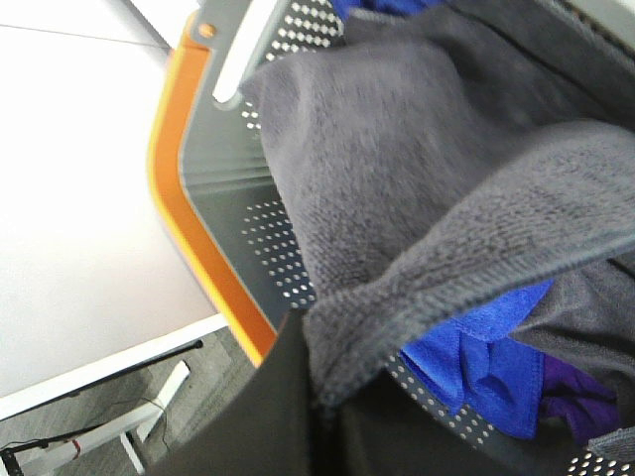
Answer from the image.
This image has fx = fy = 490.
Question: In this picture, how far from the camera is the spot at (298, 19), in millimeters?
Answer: 354 mm

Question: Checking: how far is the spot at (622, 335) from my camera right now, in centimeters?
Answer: 31.4 cm

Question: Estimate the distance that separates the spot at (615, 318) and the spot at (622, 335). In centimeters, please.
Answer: 1.2 cm

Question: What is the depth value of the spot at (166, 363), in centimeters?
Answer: 208.6 cm

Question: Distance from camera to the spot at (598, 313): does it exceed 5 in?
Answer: Yep

